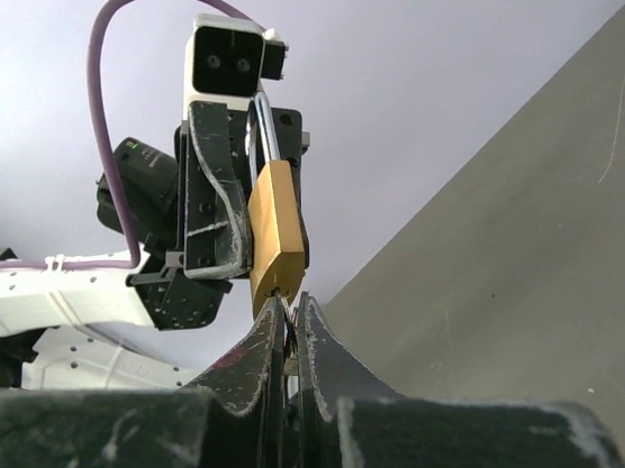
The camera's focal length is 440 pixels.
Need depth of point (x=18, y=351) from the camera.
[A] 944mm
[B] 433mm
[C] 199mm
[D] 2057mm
B
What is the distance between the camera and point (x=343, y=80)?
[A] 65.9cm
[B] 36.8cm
A
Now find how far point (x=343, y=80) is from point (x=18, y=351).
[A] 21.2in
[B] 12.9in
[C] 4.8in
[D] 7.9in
A
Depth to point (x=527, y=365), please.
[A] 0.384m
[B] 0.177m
A
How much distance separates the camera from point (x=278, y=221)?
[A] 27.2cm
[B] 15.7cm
B
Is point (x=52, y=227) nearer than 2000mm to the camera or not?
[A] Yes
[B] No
A
